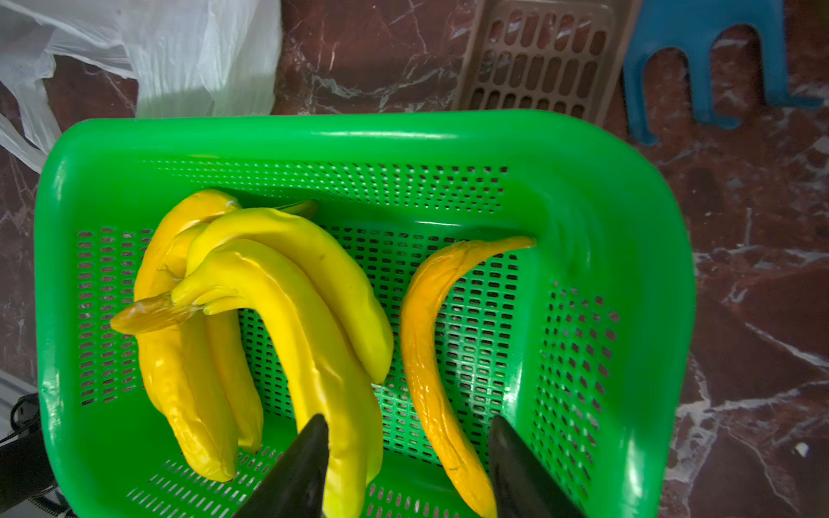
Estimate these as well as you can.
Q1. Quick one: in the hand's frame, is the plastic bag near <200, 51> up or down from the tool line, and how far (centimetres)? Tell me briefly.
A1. Roughly 13.0 cm up.

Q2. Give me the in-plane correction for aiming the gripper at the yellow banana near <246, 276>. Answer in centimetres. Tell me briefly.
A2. About 8.7 cm left and 1.1 cm up.

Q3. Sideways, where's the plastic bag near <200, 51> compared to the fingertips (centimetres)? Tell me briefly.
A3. Estimate: 19.2 cm left.

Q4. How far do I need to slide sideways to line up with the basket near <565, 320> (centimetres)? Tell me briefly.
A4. Roughly 8.8 cm right.

